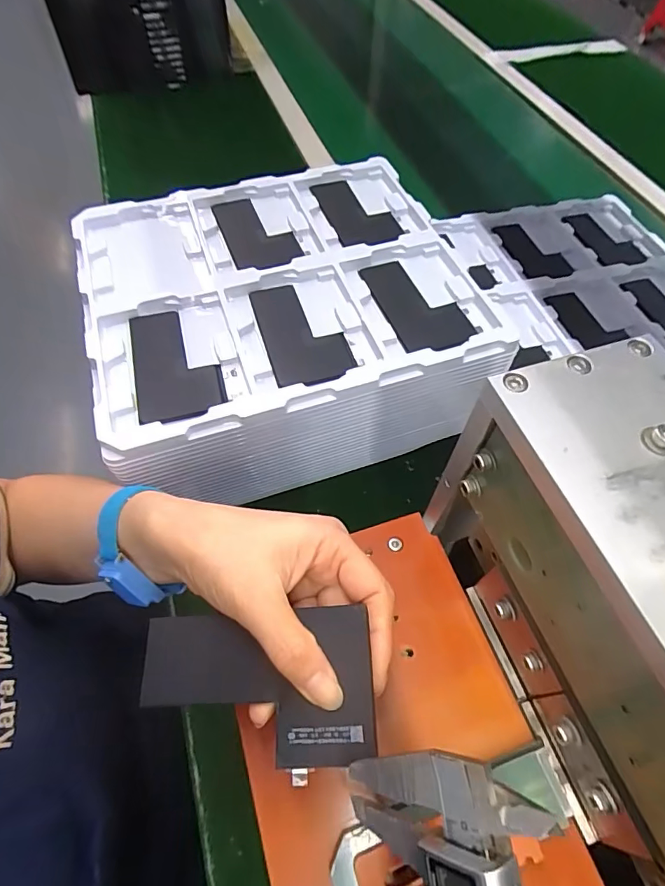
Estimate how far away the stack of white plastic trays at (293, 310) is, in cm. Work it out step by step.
Edges: (93, 412), (518, 341)
Real size ≈ 40.5 cm
Size in pixels = √((518 − 93)² + (412 − 341)²) = 431 px
Focal length ≈ 470 px
Distance from the camera = focal length × real size / size in pixels = 470 × 40.5 / 431 = 44.2 cm
